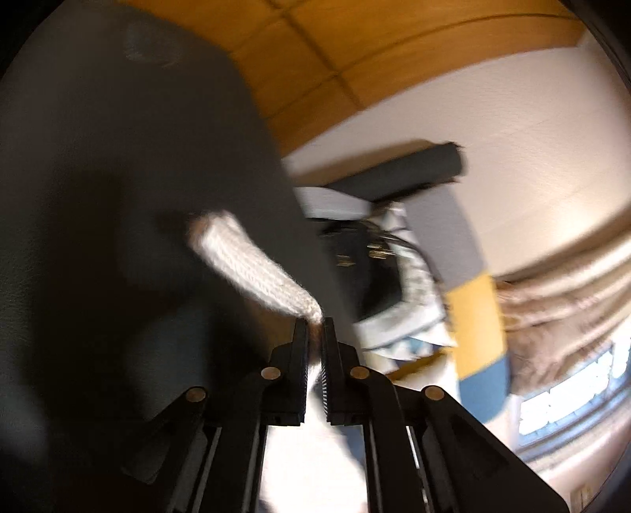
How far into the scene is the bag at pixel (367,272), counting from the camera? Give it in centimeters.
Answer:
61.5 centimeters
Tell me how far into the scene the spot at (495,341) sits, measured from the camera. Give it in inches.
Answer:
28.5 inches
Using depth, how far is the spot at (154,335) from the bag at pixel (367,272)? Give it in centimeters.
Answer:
54.6 centimeters
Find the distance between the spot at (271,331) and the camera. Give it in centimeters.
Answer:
22.5 centimeters
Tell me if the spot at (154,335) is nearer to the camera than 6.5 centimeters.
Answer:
no
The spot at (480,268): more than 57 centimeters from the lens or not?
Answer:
yes
